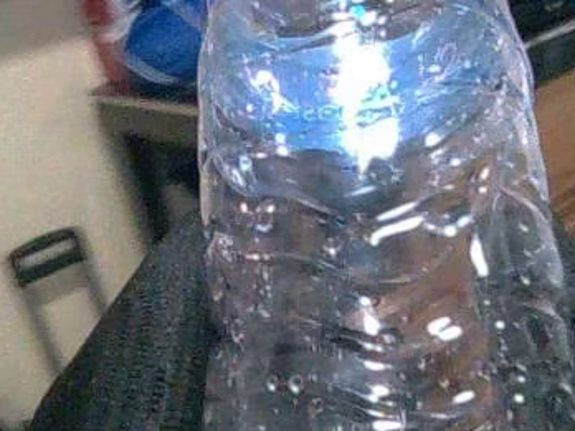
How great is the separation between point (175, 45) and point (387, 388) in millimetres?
957

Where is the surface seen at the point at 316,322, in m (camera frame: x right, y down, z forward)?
(0.003, 0.011, 0.070)

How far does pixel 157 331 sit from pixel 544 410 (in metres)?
0.04

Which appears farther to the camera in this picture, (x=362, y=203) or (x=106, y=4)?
(x=106, y=4)

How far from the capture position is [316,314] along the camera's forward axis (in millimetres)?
70

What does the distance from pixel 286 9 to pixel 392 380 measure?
4.9 centimetres

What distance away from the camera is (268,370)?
0.229 ft

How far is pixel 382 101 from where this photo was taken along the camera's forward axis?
7.8 cm

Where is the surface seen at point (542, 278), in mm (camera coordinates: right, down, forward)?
(27, 7, 70)

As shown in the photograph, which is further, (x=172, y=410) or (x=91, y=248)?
(x=91, y=248)

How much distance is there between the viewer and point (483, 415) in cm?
6.5

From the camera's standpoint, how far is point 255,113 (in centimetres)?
8.2

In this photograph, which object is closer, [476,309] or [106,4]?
[476,309]

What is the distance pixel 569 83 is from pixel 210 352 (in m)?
1.03

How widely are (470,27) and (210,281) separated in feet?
0.15

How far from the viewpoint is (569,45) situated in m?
0.93

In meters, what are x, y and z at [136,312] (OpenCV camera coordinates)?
(-0.016, 0.010, 0.074)

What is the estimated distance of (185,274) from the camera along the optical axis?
0.08 metres

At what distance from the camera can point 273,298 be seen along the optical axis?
72 millimetres

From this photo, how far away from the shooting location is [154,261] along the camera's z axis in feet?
0.27

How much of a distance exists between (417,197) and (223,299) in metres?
0.02
